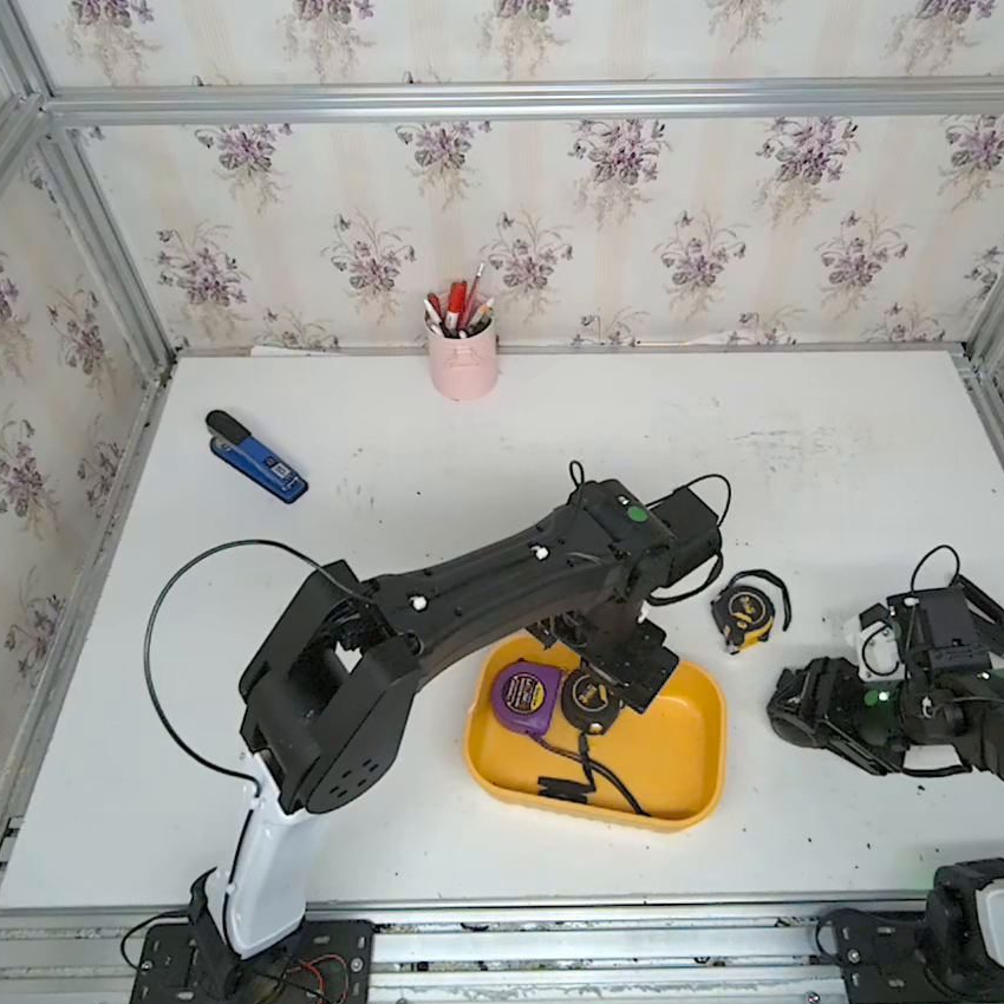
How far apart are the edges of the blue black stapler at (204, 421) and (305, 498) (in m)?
0.16
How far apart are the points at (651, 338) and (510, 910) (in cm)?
76.5
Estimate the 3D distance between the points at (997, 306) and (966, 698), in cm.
75.3
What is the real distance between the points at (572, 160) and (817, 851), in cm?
79.9
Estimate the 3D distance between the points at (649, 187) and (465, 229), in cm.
24.1
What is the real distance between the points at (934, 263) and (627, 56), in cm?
52.3
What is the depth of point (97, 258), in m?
1.10
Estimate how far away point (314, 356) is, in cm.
125.2
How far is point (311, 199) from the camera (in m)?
1.09
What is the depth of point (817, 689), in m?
0.80
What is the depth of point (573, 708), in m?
0.87
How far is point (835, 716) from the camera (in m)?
0.77
